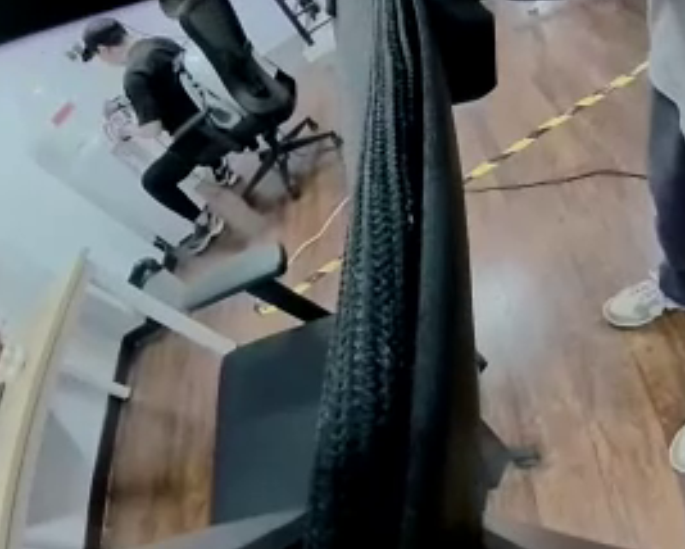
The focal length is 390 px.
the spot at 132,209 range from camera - 2.27 m
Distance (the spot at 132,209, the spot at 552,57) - 2.42 m
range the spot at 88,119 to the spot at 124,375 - 1.49 m
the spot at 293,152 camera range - 2.30 m
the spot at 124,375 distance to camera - 2.05 m
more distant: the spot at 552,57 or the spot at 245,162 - the spot at 245,162
